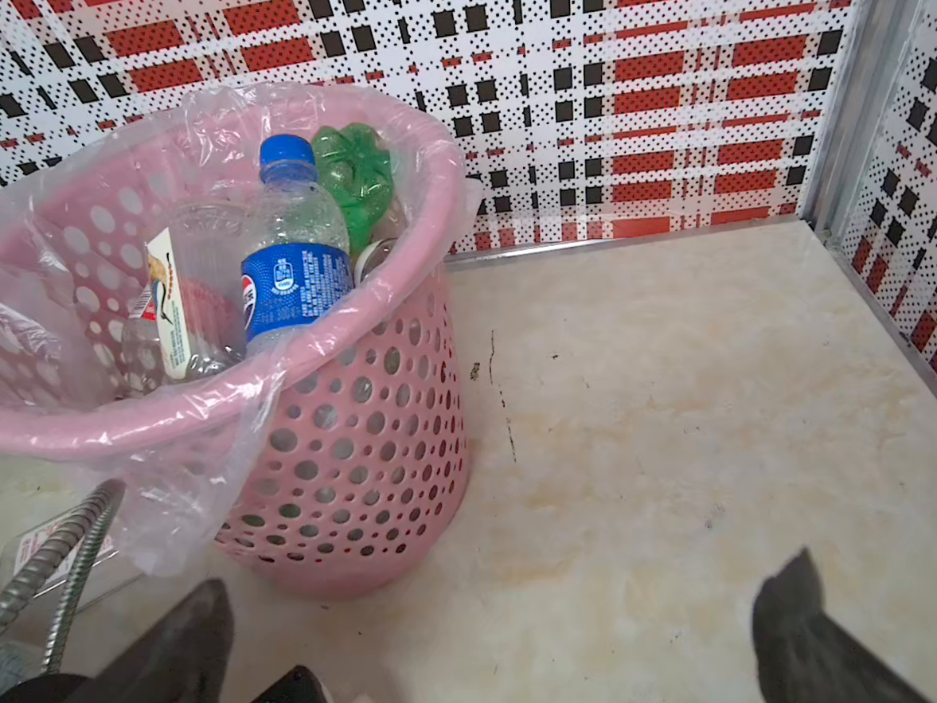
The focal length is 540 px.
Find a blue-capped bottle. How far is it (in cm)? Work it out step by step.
Location: (296, 269)
Edge pixels: (246, 244), (349, 244)
Apparent span = 349 - 246 = 103 px
Physical span ≈ 5.2 cm
Depth = focal length · physical span / apparent span = 540 · 5.2 / 103 = 27.3 cm
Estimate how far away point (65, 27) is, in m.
0.487
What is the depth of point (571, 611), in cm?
37.4
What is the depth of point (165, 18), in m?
0.486
